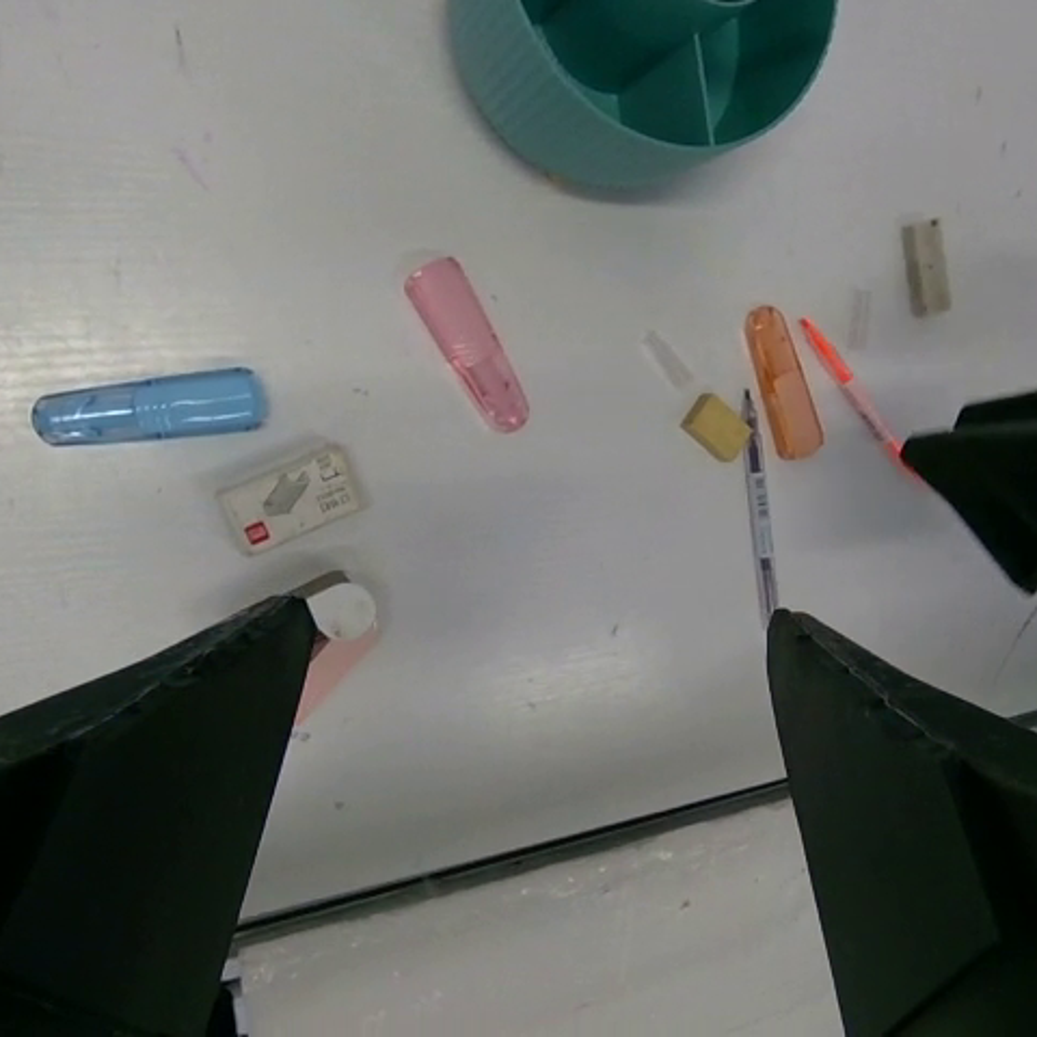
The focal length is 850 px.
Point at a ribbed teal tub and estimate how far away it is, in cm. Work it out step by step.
Pixel: (612, 141)
Endpoints: (467, 96), (804, 96)
Span in pixels = 804 - 467 = 337 px
True span ≈ 14.3 cm
Distance = focal length * true span / span in pixels = 850 * 14.3 / 337 = 36.1 cm
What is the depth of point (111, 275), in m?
0.34
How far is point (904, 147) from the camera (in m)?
0.48
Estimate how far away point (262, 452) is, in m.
0.37
